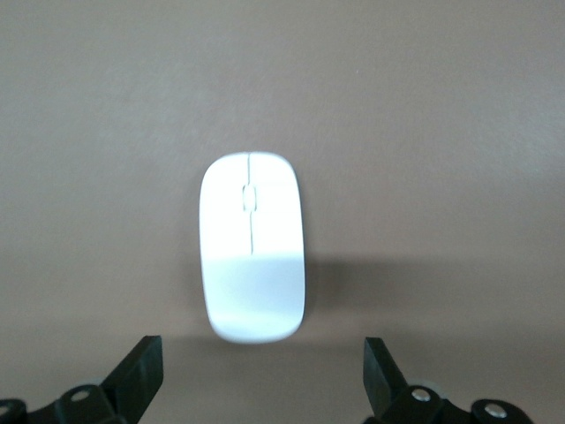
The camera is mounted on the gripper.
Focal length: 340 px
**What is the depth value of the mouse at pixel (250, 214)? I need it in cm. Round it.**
19 centimeters

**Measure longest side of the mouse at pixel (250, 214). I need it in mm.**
115 millimeters

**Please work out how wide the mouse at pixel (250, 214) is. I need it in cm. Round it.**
6 centimeters

